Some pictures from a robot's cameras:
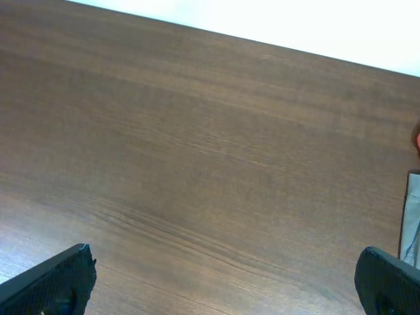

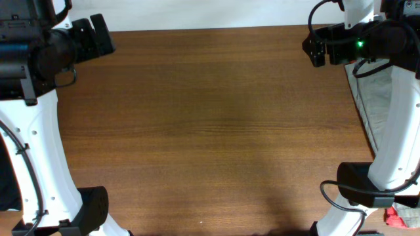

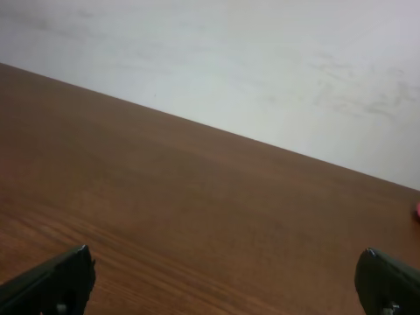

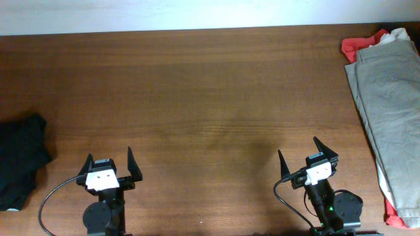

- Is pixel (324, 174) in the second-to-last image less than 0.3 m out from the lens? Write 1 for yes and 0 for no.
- 0
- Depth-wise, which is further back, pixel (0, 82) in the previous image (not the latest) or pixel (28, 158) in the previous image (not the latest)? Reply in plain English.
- It's pixel (0, 82) in the previous image (not the latest).
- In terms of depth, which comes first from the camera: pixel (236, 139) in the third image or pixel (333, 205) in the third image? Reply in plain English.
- The closer one is pixel (333, 205) in the third image.
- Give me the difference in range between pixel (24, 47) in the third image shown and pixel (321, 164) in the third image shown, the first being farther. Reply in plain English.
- 0.144 m more distance.
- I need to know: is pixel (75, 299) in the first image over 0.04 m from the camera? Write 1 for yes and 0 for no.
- 1
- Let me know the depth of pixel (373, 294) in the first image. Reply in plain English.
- Close to 0.083 m.
